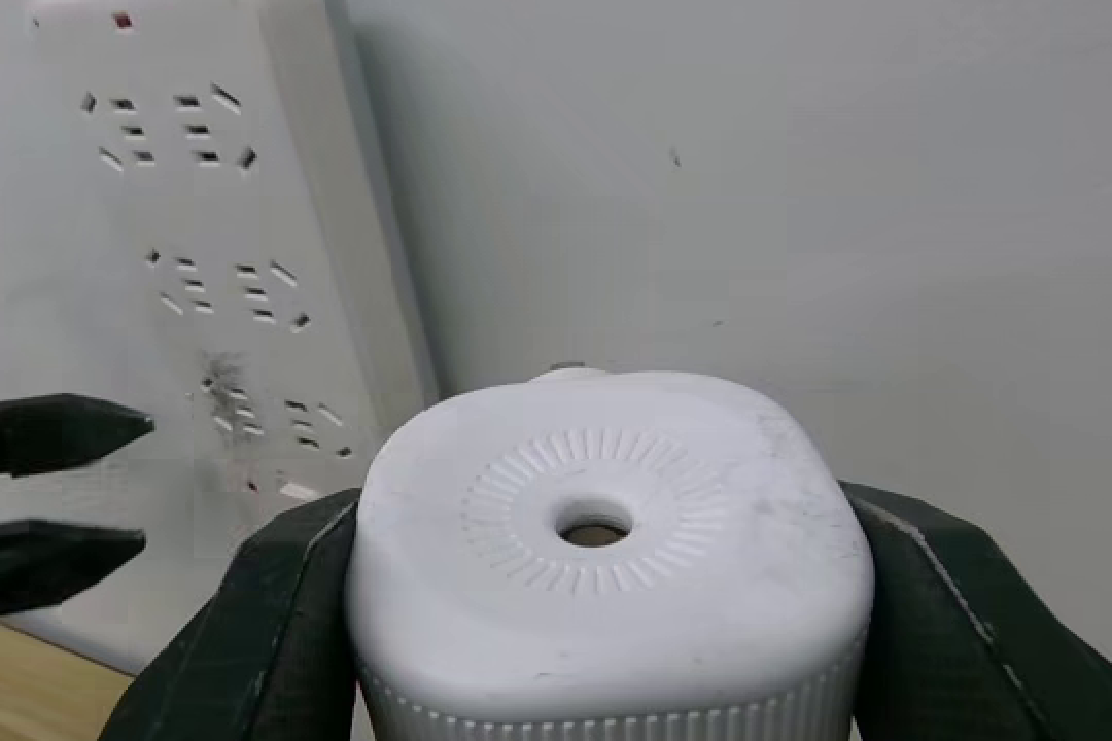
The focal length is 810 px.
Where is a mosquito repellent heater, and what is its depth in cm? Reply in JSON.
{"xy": [612, 579], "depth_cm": 8.0}
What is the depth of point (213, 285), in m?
0.215
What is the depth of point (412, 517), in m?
0.088
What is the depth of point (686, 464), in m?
0.093
